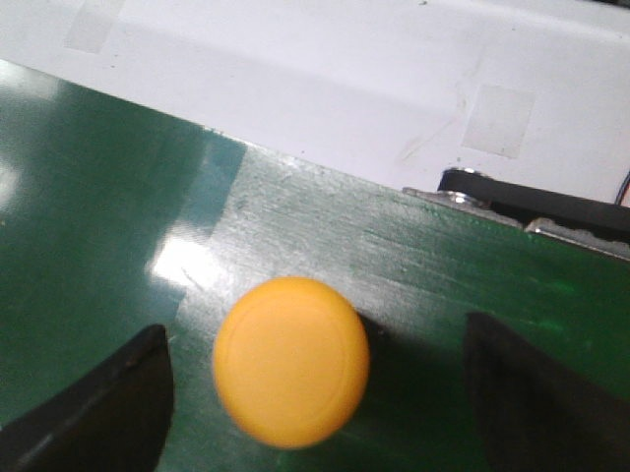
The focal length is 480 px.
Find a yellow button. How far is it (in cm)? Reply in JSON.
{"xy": [291, 356], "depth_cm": 12.3}
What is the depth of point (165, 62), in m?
0.319
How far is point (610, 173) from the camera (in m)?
0.258
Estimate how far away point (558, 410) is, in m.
0.075
